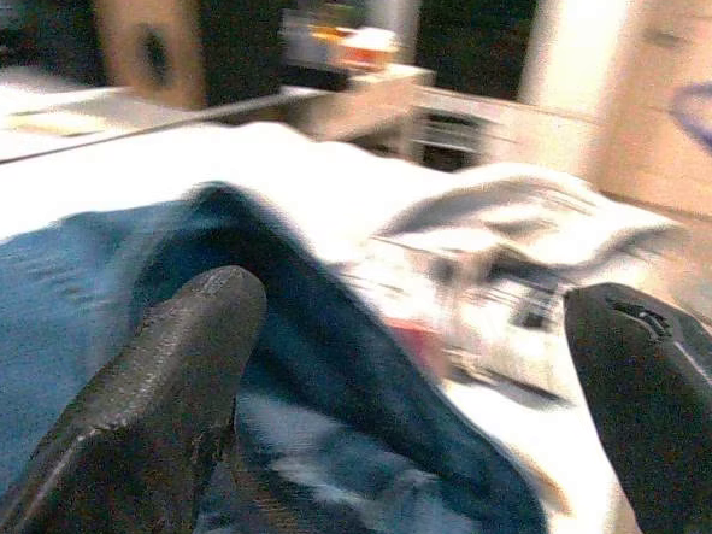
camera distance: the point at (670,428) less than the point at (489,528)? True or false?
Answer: true
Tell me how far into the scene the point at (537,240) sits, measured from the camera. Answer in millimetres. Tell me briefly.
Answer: Somewhere near 412 mm.
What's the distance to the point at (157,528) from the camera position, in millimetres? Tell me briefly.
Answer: It's 65 mm away.
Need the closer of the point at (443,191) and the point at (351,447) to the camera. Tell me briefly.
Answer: The point at (351,447) is closest.
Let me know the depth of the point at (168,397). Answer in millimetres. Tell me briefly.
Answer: It's roughly 64 mm from the lens.
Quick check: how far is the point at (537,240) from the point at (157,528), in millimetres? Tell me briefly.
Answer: It comes to 396 mm.
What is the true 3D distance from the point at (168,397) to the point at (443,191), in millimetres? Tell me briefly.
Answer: The distance is about 312 mm.
